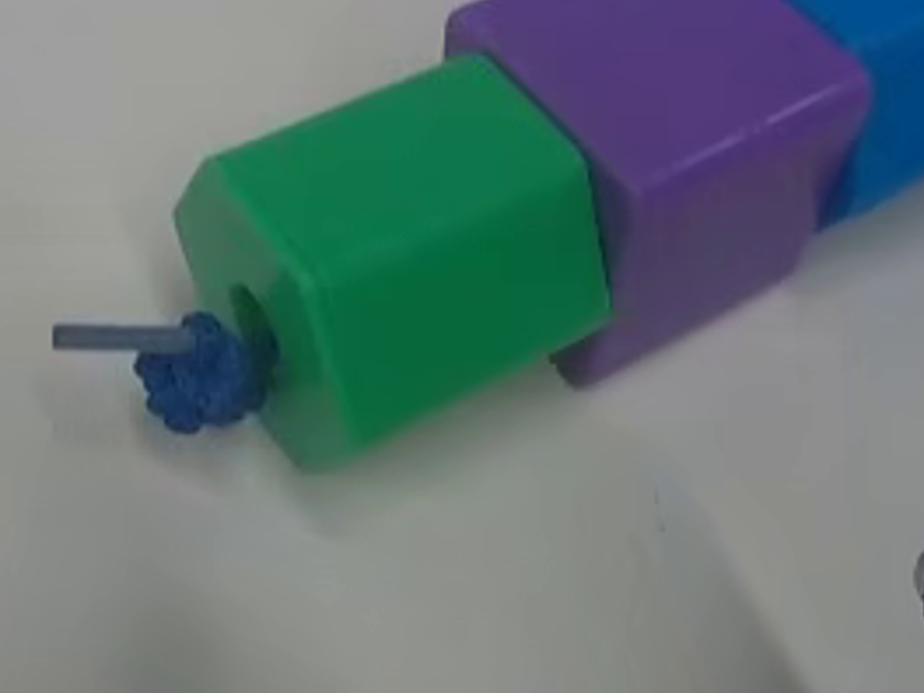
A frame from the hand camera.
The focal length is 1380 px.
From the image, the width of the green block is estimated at thirty-five millimetres.
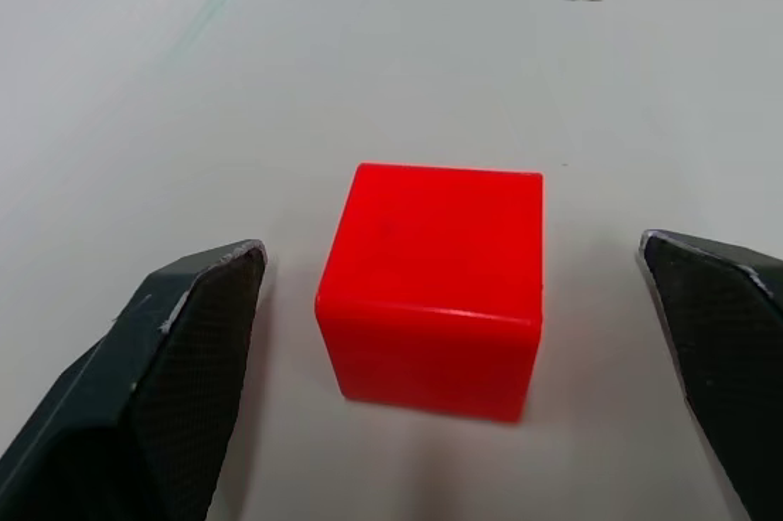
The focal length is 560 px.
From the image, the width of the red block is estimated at thirty-one millimetres.
